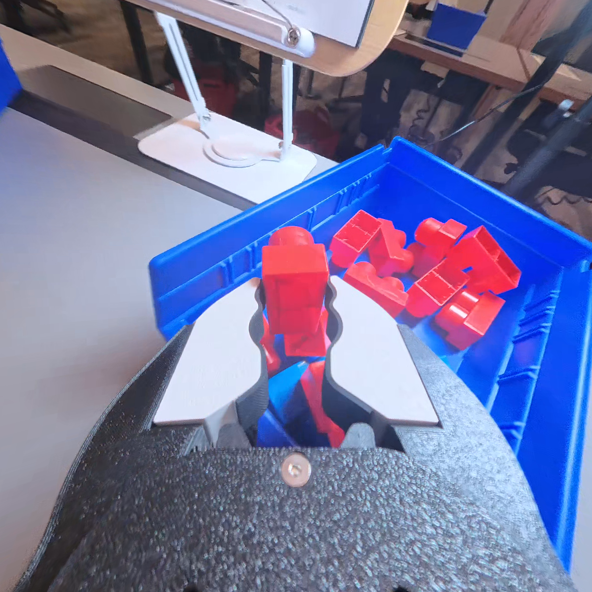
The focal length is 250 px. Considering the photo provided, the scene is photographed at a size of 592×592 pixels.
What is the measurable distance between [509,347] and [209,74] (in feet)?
7.28

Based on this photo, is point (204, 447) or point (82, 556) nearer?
point (82, 556)

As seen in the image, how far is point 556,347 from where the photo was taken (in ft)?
0.55

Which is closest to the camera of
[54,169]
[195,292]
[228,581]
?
[228,581]

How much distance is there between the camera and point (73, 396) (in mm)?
180

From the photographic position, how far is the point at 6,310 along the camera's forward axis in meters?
0.20

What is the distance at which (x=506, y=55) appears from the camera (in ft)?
3.94

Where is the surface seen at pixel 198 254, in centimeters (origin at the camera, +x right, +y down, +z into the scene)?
(-5.9, -2.5, 14.9)

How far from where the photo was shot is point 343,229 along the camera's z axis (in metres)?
0.27

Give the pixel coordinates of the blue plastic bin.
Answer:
(545, 367)

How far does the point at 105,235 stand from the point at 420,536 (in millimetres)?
327

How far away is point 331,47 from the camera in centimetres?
21.6

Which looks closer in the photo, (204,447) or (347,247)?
(204,447)

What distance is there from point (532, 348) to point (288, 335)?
0.18 metres

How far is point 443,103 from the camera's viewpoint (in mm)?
1397

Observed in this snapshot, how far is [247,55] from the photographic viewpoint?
2.28 metres

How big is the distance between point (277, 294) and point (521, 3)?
265.5 cm

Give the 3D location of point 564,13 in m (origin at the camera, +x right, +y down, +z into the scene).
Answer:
(1.597, -1.680, 1.478)
